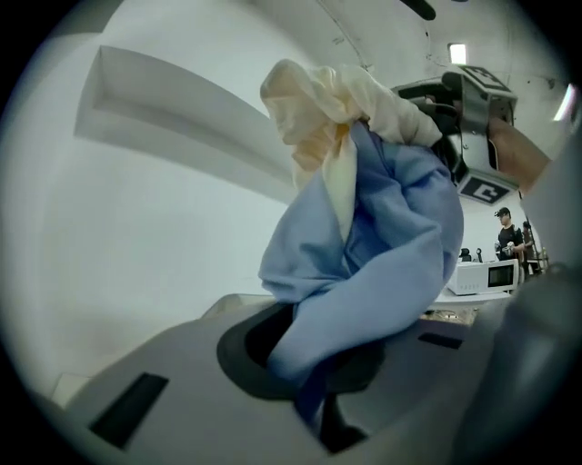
Query: Checking: how far is pixel x=217, y=129 from my camera right now? (Unit: cm) No need to be exact. Tell me briefly.
Result: Close to 33 cm.
Query: Of the two, pixel x=245, y=206 and pixel x=175, y=298, which is closest to the camera? Tell me briefly.
Result: Pixel x=175, y=298, by the look of it.
Query: Compared with pixel x=232, y=179, is pixel x=262, y=190 farther from the camera? Answer yes or no.
Result: Yes.
Query: How far off is pixel x=235, y=294 from whoever took this picture? (Unit: cm) No need to be exact. Answer in a sentence.
Result: The camera is 36 cm from pixel x=235, y=294.
Query: How much distance lies between pixel x=175, y=298 and pixel x=210, y=274, point to point? (Unit: cm) No need to be exact. Tell me briefly.
Result: 11 cm
Query: How far back from the lens is pixel x=210, y=274? (Unit: cm) No need to be exact. Tell me briefly.
Result: 32 cm from the camera.
